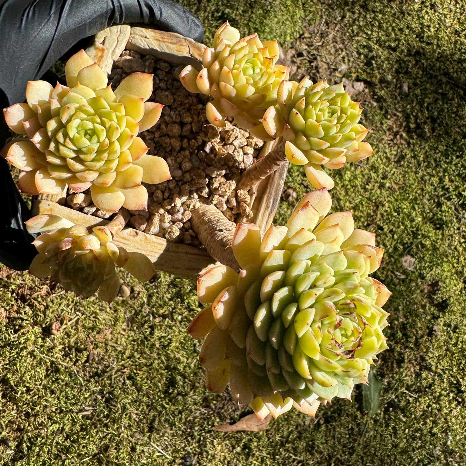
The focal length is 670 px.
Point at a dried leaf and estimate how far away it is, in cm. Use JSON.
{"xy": [246, 424], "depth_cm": 44.9}
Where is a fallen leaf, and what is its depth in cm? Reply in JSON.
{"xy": [371, 396], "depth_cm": 46.6}
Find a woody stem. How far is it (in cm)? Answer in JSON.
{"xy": [214, 233], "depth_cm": 32.3}
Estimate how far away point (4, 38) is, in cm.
32.8
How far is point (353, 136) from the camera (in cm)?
29.6
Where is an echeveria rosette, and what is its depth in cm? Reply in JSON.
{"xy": [293, 312], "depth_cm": 27.3}
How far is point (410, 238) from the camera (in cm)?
48.8
